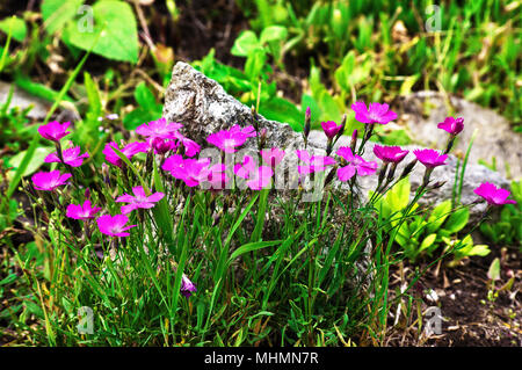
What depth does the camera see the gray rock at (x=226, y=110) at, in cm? 42.9
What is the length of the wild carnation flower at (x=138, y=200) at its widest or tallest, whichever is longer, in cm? 2.2
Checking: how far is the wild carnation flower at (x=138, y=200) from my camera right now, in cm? 35.8
